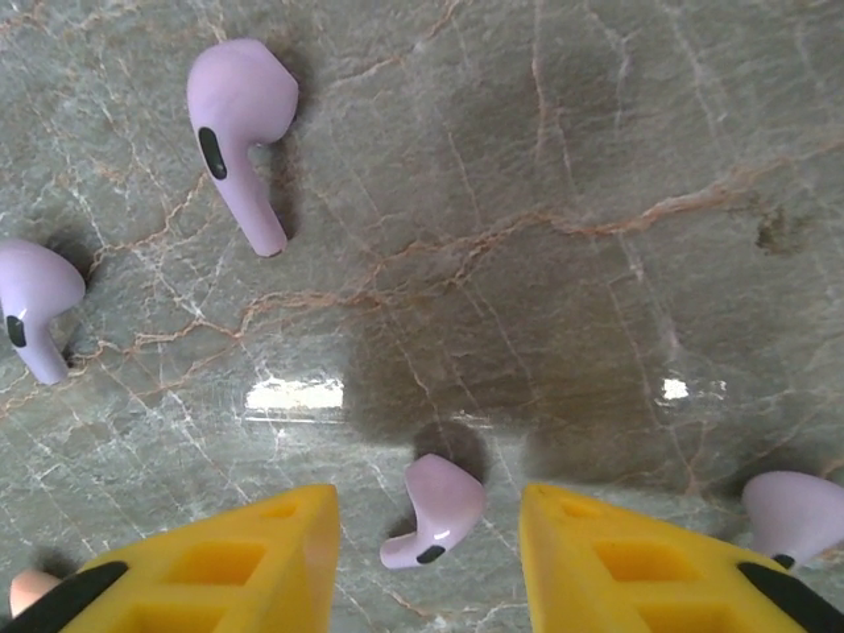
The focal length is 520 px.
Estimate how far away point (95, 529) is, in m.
0.132
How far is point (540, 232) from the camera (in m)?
0.085
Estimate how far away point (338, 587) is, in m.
0.123
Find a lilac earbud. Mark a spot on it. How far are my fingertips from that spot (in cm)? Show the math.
Where the fingertips would meet: at (429, 506), depth ≈ 9.3 cm
Lilac earbud: at (241, 91), depth ≈ 7.6 cm
Forward = object depth - fingertip depth = 7.6 - 9.3 = -1.7 cm
Right of the fingertips ≈ -2.8 cm
Down from the fingertips ≈ -6.8 cm
Distance = sqrt(forward^2 + right^2 + down^2) = sqrt((-1.7)^2 + (-2.8)^2 + (-6.8)^2) = 7.5 cm
